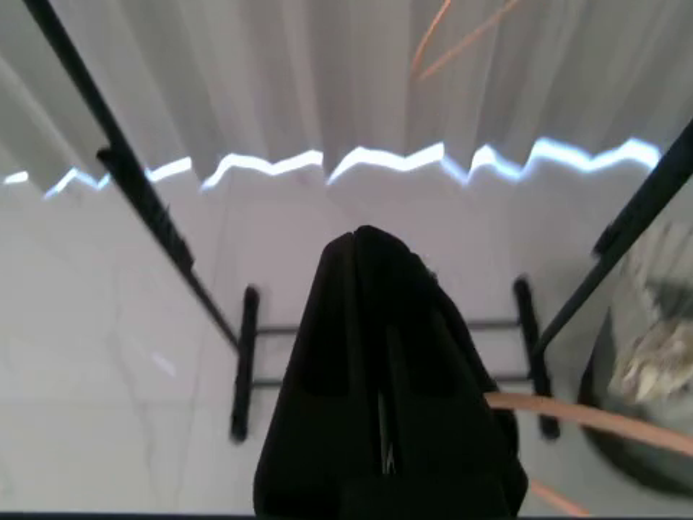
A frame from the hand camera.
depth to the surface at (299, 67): 1.14 metres.
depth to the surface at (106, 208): 1.42 metres.
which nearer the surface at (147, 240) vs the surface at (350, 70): The surface at (350, 70).
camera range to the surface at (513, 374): 1.15 metres.
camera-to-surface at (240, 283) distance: 1.30 metres.
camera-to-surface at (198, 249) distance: 1.35 metres.
